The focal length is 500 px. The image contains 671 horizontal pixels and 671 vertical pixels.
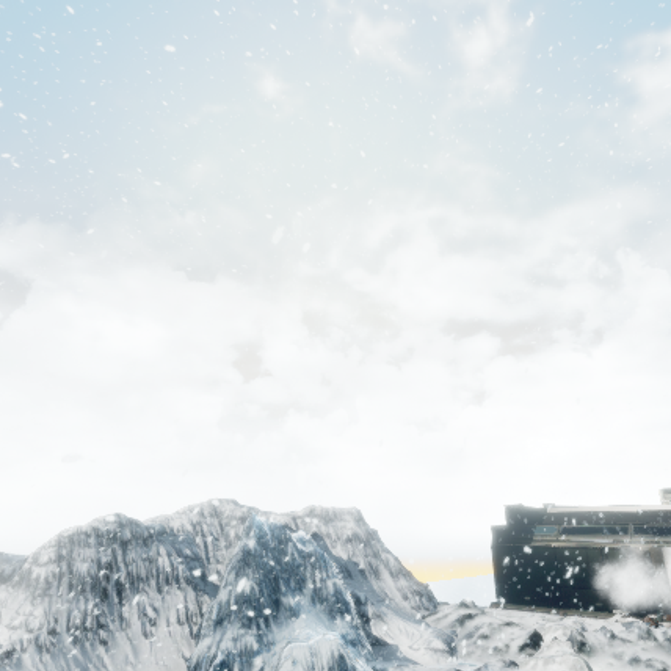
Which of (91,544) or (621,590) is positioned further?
(621,590)

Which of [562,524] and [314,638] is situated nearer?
[314,638]

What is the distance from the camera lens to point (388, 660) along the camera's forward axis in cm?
2063

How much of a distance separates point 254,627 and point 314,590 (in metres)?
3.62

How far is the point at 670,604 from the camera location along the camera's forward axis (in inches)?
875

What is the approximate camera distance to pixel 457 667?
1995 cm

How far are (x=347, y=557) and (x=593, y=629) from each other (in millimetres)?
11480

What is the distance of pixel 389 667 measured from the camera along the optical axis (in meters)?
19.1

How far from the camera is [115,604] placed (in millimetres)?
20393

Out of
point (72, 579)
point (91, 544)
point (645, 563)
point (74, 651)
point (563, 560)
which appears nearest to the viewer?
point (74, 651)

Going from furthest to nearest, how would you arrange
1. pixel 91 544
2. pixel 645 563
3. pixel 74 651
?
pixel 645 563
pixel 91 544
pixel 74 651

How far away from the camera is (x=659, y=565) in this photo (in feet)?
74.5

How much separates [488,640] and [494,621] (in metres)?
2.06

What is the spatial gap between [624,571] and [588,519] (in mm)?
3825

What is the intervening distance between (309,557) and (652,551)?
51.1 feet

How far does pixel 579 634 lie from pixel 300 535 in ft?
42.6

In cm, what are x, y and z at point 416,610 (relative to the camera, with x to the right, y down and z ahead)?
(409, 1323, 2582)

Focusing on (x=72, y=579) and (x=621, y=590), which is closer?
(x=72, y=579)

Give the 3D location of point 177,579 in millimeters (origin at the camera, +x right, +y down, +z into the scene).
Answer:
(-6329, 9925, 22471)

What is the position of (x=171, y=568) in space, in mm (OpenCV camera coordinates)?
(-6653, 9568, 22657)

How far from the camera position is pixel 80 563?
2054 cm

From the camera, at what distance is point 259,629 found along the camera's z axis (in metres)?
20.0

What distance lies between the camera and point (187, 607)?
2157cm
